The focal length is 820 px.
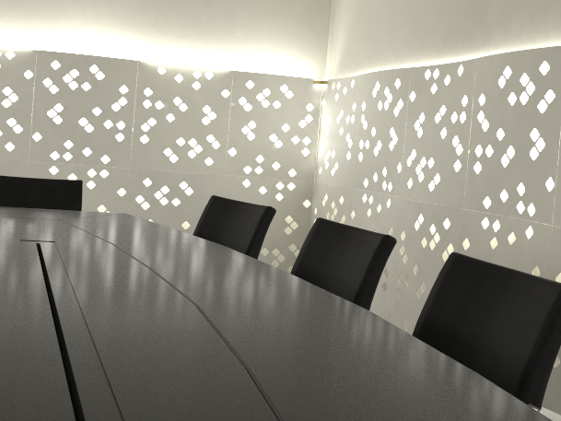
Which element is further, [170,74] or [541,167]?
[170,74]

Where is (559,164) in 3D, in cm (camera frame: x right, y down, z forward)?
(100, -17, 299)

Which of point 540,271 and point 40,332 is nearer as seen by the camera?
point 40,332

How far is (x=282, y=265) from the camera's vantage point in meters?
5.24

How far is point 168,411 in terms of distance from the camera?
0.92m

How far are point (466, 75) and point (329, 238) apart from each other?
1.54 meters

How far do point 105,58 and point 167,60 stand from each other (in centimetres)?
43

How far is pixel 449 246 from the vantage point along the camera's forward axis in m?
3.81

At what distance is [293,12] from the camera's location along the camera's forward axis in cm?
525

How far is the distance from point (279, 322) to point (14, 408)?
625 mm

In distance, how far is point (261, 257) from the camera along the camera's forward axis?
519 cm

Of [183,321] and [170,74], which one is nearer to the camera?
[183,321]

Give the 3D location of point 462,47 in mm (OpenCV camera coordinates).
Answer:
(837, -750, 3775)

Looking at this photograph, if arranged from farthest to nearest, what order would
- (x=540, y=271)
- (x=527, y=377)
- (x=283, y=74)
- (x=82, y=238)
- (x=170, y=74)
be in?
1. (x=283, y=74)
2. (x=170, y=74)
3. (x=540, y=271)
4. (x=82, y=238)
5. (x=527, y=377)

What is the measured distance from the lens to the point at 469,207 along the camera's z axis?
11.6 feet

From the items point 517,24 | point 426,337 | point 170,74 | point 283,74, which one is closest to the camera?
point 426,337

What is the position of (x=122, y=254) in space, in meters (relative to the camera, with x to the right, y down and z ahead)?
(-0.40, 0.11, 2.06)

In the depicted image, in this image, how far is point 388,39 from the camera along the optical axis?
14.8 feet

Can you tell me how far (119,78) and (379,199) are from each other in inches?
67.0

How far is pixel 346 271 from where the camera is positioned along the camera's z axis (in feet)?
7.42

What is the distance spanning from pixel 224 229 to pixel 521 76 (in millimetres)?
1301

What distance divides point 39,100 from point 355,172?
1.88 m

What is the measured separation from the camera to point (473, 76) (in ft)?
11.6
